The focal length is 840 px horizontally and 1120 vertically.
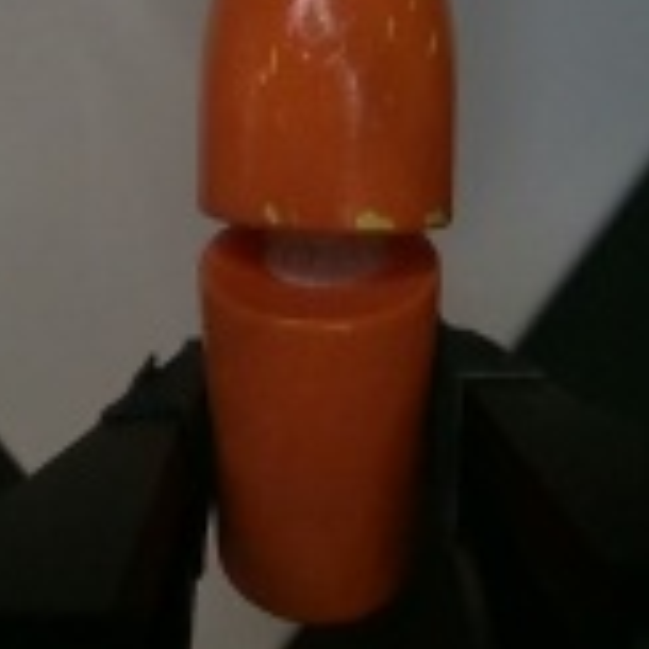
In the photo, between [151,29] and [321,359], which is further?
[151,29]

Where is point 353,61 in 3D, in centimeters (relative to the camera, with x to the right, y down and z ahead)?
(0.4, -2.5, 10.6)

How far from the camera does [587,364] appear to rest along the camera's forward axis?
0.198 meters

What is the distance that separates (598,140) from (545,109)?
0.043ft

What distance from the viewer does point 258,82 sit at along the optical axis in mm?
107

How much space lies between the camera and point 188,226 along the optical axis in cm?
20.2

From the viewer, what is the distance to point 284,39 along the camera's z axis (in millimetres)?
106

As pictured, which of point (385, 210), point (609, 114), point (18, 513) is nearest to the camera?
point (18, 513)

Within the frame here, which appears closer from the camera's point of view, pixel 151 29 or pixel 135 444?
pixel 135 444

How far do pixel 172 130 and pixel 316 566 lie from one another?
0.353ft

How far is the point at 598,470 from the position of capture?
0.307 feet

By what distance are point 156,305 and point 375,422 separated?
4.10 inches

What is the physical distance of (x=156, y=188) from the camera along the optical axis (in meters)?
0.202

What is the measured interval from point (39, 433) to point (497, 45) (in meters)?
0.134

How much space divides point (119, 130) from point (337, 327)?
11.1 cm

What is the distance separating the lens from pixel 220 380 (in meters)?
0.118

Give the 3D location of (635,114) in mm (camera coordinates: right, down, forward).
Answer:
(70, -35, 189)

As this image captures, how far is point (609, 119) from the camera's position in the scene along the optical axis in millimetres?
190

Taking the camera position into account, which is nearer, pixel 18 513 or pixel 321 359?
pixel 18 513

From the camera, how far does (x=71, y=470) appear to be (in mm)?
97

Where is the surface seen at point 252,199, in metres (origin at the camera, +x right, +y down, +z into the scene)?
(-0.009, -0.012, 0.109)

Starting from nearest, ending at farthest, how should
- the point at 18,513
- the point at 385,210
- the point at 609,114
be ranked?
1. the point at 18,513
2. the point at 385,210
3. the point at 609,114

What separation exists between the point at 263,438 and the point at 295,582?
0.017 m
